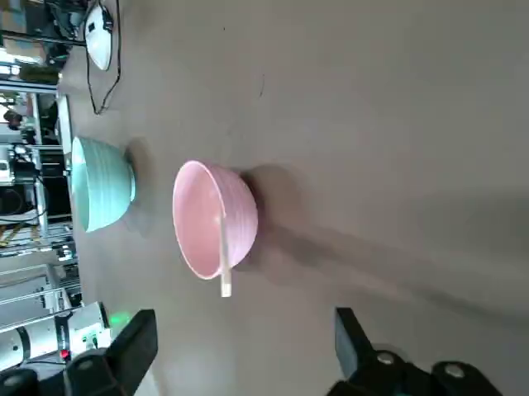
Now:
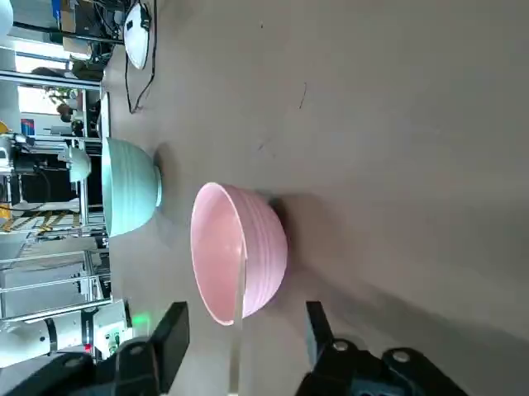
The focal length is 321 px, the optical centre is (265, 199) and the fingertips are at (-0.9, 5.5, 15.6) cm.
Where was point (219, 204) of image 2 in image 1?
[197, 181]
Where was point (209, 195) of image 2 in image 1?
[190, 172]
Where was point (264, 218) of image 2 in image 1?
[238, 186]
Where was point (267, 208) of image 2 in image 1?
[239, 180]
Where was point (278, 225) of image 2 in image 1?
[249, 194]
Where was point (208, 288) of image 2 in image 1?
[192, 254]
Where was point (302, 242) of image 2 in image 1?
[270, 206]
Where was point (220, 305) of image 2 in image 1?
[204, 265]
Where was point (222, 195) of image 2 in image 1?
[202, 170]
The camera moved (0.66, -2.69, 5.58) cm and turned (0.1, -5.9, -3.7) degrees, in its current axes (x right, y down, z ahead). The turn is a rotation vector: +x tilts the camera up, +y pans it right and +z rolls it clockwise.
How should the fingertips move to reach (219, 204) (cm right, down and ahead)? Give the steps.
In image 1: (197, 181)
Lens distortion: small
Corrected for the turn = (197, 181) rotated by (-0.1, 5.9, 3.7) degrees = (232, 179)
Parallax in y = 179 - 204 = -25 px
Pixels from centre = 179 - 199 = -20 px
Depth = (focal length * move down - pixels from centre * move ahead) / parallax = (321 * (-2.69) - (-20) * 5.58) / (-25) = (-863.49 - (-111.6)) / (-25) = -751.89 / (-25) = 30.1 cm
Right of the camera = (x - centre x) * depth / focal length = (219 - 265) * 30.1 / 321 = -4.3 cm
Down from the camera = (y - centre y) * depth / focal length = (204 - 199) * 30.1 / 321 = 0.5 cm
From the fingertips = (right, down, depth) - fingertips = (-4.3, 0.5, 30.1) - (-0.9, 5.5, 15.6) = (-3.4, -5.0, 14.5) cm
Would the fingertips close on that exact spot? no
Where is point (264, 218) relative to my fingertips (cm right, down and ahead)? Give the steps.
In image 1: (238, 186)
Lens distortion: small
Corrected for the turn = (238, 186) rotated by (-0.1, 5.9, 3.7) degrees = (272, 186)
Parallax in y = 186 - 218 = -32 px
Pixels from centre = 186 - 199 = -13 px
Depth = (focal length * move down - pixels from centre * move ahead) / parallax = (321 * (-2.69) - (-13) * 5.58) / (-32) = (-863.49 - (-72.54)) / (-32) = -790.95 / (-32) = 24.7 cm
Right of the camera = (x - centre x) * depth / focal length = (264 - 265) * 24.7 / 321 = -0.1 cm
Down from the camera = (y - centre y) * depth / focal length = (218 - 199) * 24.7 / 321 = 1.5 cm
From the fingertips = (right, down, depth) - fingertips = (-0.1, 1.5, 24.7) - (-0.9, 5.5, 15.6) = (0.8, -4.0, 9.1) cm
Would the fingertips close on that exact spot? no
